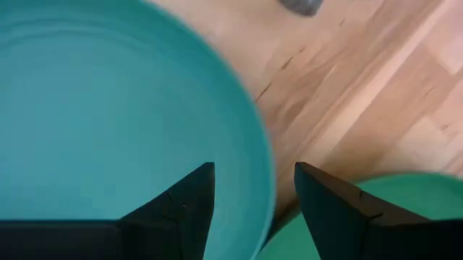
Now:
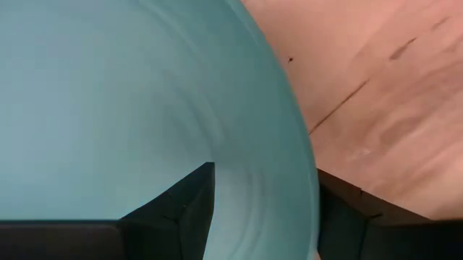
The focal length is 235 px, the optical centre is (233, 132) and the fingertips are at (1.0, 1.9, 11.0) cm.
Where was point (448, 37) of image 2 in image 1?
[308, 57]
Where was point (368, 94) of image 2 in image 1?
[274, 90]
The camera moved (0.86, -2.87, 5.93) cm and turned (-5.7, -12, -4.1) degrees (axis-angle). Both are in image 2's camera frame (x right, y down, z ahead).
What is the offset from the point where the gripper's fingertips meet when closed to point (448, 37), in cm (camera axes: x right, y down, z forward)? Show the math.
Match in image 1: (308, 57)
Lens distortion: small
Without the rotation = (308, 57) rotated by (5.7, 12, 4.1) degrees = (379, 29)
Disparity in x = 379 − 448 = -69 px
Pixels from centre = 379 − 233 = 146 px
Depth = (focal length × move right − pixels from centre × move ahead) / disparity = (235 × 0.86 − 146 × 5.93) / (-69) = (202.1 − 865.78) / (-69) = -663.68 / (-69) = 9.6 cm
Right of the camera = (x − centre x) × depth / focal length = (448 − 233) × 9.6 / 235 = 8.8 cm
Down from the camera = (y − centre y) × depth / focal length = (37 − 132) × 9.6 / 235 = -3.9 cm
From the fingertips = (right, down, depth) − fingertips = (8.8, -3.9, 9.6) − (1.0, 1.9, 11.0) = (7.8, -5.8, -1.4) cm
Would closing now pinch that exact spot? no
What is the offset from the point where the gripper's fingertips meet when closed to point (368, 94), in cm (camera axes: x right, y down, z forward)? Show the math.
Match in image 1: (274, 90)
Lens distortion: small
Without the rotation = (274, 90) rotated by (5.7, 12, 4.1) degrees = (333, 67)
Disparity in x = 333 − 368 = -35 px
Pixels from centre = 333 − 233 = 100 px
Depth = (focal length × move right − pixels from centre × move ahead) / disparity = (235 × 0.86 − 100 × 5.93) / (-35) = (202.1 − 593) / (-35) = -390.9 / (-35) = 11.2 cm
Right of the camera = (x − centre x) × depth / focal length = (368 − 233) × 11.2 / 235 = 6.4 cm
Down from the camera = (y − centre y) × depth / focal length = (94 − 132) × 11.2 / 235 = -1.8 cm
From the fingertips = (right, down, depth) − fingertips = (6.4, -1.8, 11.2) − (1.0, 1.9, 11.0) = (5.4, -3.7, 0.2) cm
Would closing now pinch that exact spot? no
